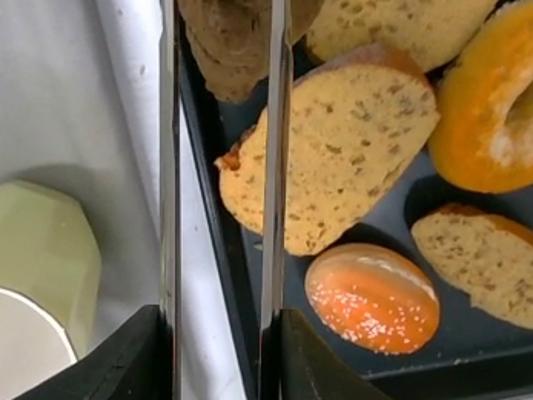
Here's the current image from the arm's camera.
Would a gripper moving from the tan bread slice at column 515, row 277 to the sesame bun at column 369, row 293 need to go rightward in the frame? no
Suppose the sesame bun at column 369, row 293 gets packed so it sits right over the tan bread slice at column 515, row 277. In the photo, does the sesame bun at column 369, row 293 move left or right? right
